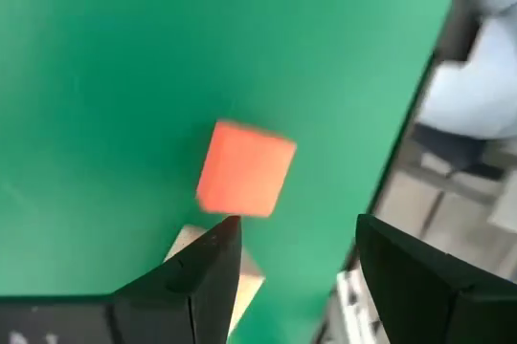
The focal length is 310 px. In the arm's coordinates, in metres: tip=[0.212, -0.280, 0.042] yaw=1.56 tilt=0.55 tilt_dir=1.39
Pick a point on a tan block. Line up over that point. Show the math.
Tan block: pixel (252, 278)
Spot straight below the gripper: (271, 206)
Gap right in the image ≈ -0.016 m
Gap up in the image ≈ -0.022 m
Image right, in the arm's axes = (cos(yaw), sin(yaw)) = (cos(1.56), sin(1.56)) = (0.011, 1.000)
Image up, in the arm's axes = (-sin(yaw), cos(yaw)) = (-1.000, 0.011)
Move = gap right · image right + gap up · image up = -0.016 · (0.011, 1.000) + (-0.022) · (-1.000, 0.011) = (0.022, -0.016) m
Target = tip + move = (0.212, -0.280) + (0.022, -0.016) = (0.234, -0.296) m
Distance to move = √(0.022² + (-0.016)²) = 0.027 m
Lined up before the move (within 0.02 m)? 0.027 ≥ 0.02, so no
